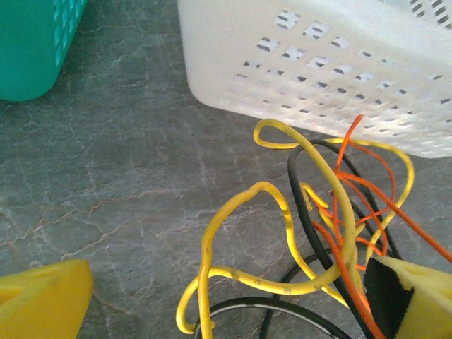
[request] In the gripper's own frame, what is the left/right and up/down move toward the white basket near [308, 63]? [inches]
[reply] Right: 1.2 inches, up: 2.5 inches.
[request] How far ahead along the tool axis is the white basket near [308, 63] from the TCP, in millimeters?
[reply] 41 millimeters.
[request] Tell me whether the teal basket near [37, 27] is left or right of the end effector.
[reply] Left.
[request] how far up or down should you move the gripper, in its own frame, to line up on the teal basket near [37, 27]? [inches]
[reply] Up: 2.9 inches.
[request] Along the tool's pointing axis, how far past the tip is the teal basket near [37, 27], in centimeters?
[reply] 3.6 centimeters.
